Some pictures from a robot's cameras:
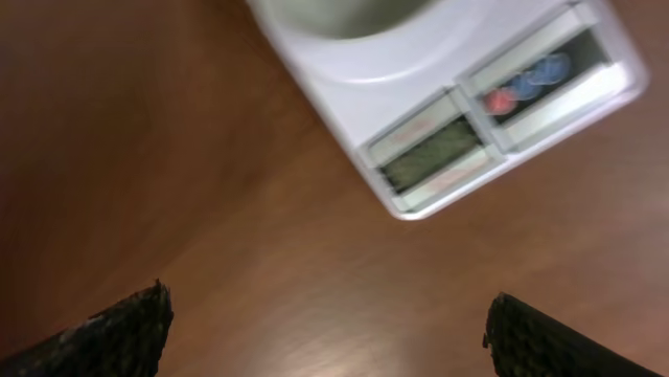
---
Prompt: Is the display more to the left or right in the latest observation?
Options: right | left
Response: right

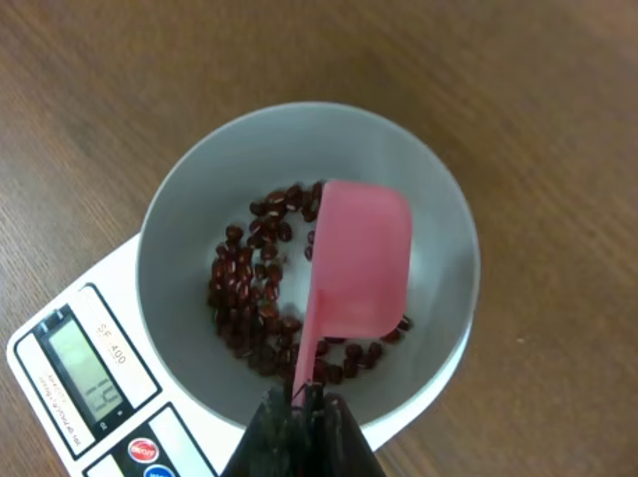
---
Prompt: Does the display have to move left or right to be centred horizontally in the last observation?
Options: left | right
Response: right

